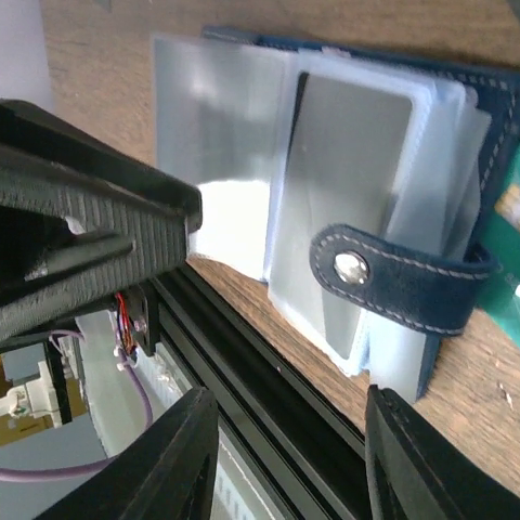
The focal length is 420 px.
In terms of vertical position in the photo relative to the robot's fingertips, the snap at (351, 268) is further up.
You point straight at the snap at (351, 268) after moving 1.6cm to the right and 2.2cm up.
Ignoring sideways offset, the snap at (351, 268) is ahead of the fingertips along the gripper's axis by 2.9cm.
